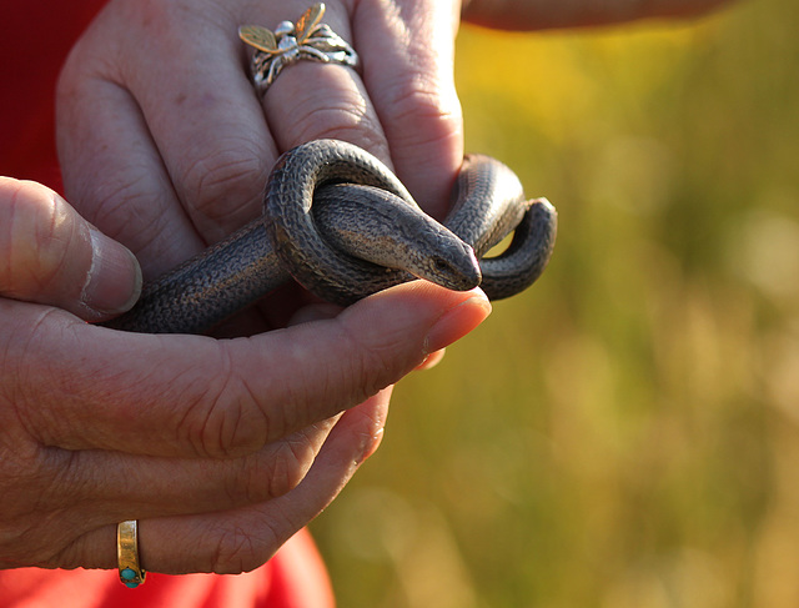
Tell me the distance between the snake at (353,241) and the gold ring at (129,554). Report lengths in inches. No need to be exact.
Approximately 3 in
